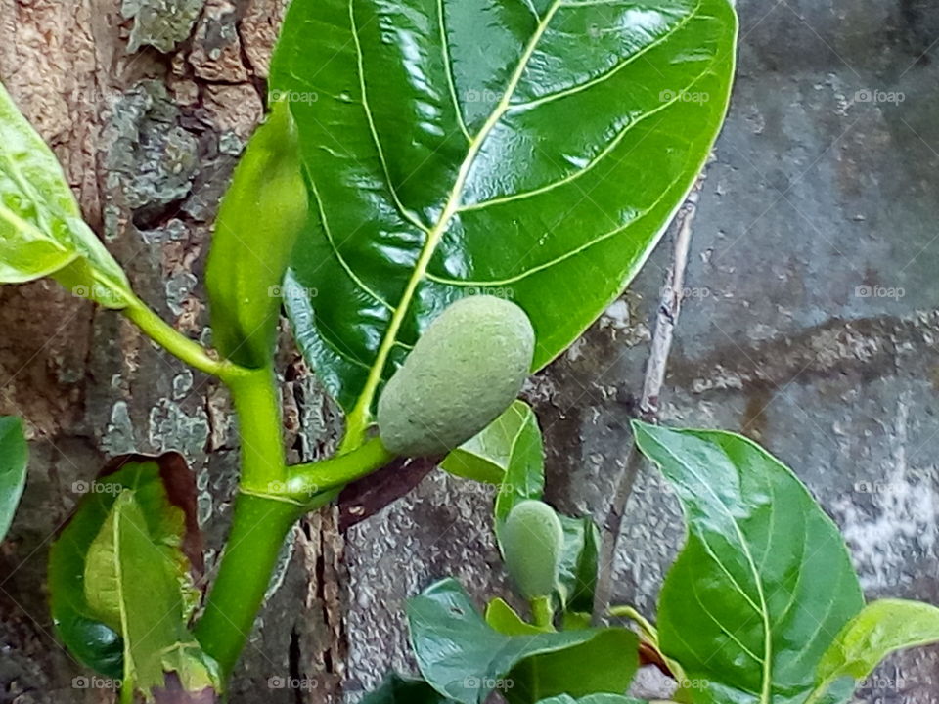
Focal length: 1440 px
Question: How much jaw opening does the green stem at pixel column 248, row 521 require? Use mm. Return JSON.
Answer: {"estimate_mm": 12}

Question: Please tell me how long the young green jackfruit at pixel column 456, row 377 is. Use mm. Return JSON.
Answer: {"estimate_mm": 36}

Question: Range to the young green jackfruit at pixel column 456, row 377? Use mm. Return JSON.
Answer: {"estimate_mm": 267}

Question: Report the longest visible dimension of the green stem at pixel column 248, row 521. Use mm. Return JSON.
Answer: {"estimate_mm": 65}

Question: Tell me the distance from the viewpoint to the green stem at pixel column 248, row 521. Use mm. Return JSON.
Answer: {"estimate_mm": 301}

